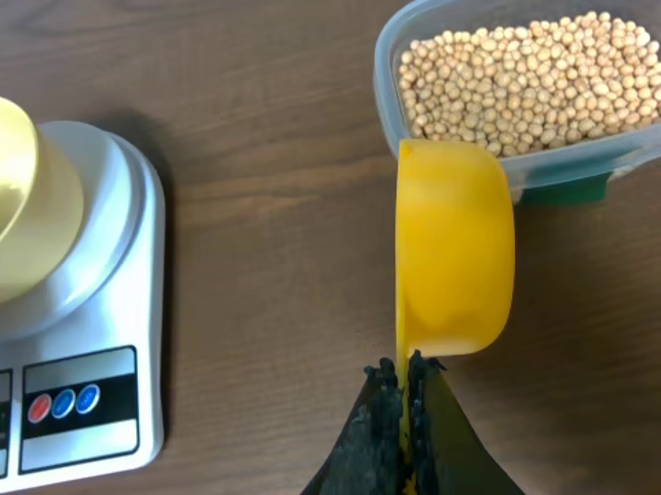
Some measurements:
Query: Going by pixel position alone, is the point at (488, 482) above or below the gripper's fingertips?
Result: below
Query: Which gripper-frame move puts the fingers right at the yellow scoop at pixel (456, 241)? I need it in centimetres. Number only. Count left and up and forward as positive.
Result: -1.5, 2.8, 2.6
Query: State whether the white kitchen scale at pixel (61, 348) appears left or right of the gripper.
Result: left
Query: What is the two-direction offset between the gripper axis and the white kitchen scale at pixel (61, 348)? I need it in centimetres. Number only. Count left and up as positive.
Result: 18.5, -8.4
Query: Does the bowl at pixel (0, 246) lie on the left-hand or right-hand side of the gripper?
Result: left
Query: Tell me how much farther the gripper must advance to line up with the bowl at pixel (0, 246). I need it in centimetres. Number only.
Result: 11.4
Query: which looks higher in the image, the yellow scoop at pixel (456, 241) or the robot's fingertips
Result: the yellow scoop at pixel (456, 241)
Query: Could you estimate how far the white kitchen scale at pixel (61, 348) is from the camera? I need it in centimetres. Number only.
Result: 24.6
